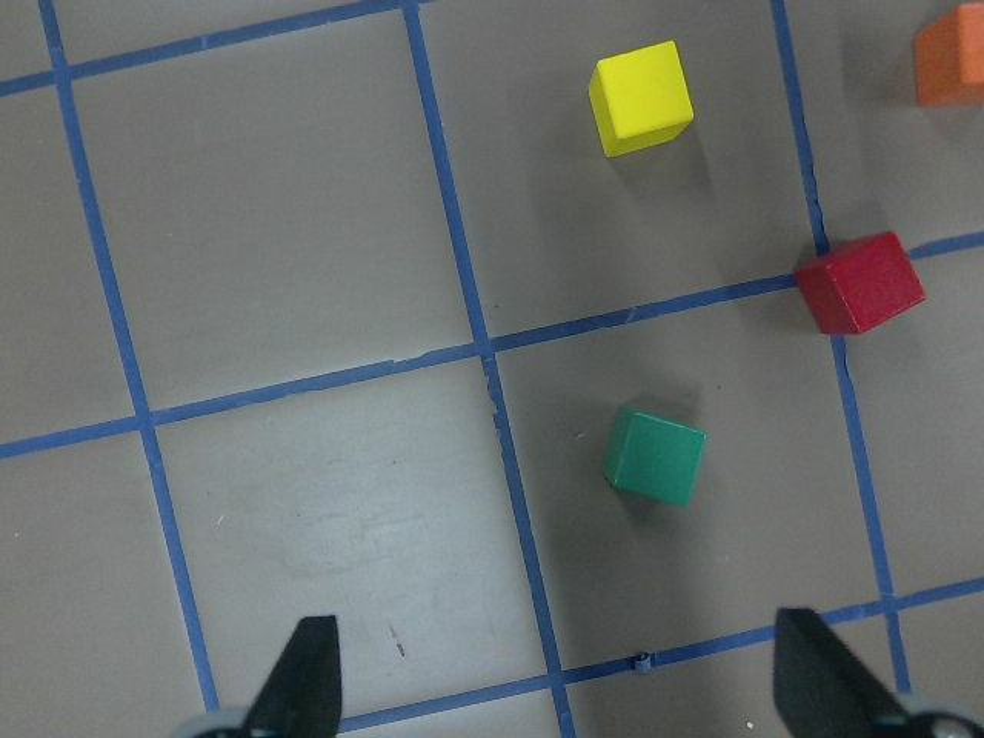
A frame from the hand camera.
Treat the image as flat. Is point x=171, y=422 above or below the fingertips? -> Above.
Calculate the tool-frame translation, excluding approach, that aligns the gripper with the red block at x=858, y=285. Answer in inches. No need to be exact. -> Right 8 inches, up 3 inches.
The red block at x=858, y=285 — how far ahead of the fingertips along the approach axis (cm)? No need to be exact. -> 30 centimeters.
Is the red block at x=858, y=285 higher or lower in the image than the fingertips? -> Higher.
